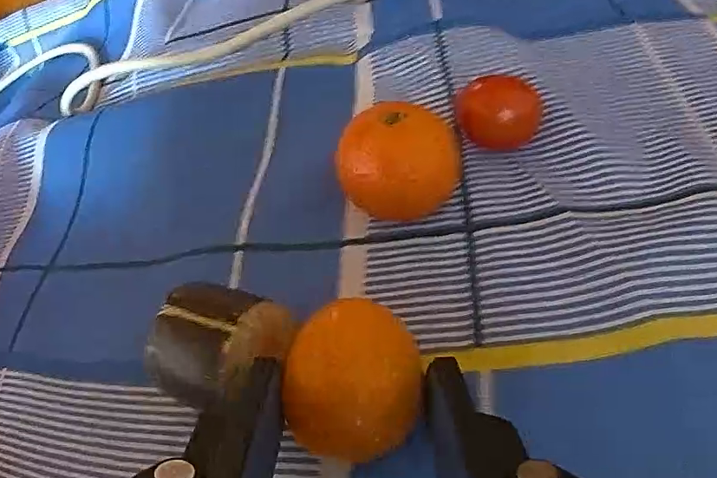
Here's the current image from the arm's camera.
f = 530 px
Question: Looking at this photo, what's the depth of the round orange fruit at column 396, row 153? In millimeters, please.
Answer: That's 157 millimeters.

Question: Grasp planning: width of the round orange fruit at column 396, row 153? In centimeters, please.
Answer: Around 3.8 centimeters, I'd say.

